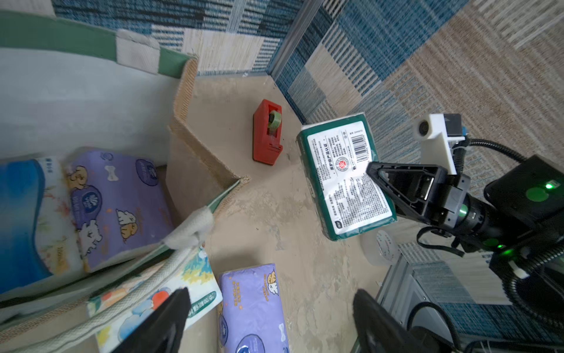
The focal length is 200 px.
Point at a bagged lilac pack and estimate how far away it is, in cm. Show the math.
Position in the image: (115, 198)
Edges: (106, 150), (131, 258)
Apparent span = sqrt((131 - 106)**2 + (258 - 150)**2) = 111 px
True span ~ 13.8 cm
Distance from the camera = focal length * true span / apparent span = 200 * 13.8 / 111 = 24.9 cm
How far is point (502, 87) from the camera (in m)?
0.378
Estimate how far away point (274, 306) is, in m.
0.318
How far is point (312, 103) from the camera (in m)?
0.673
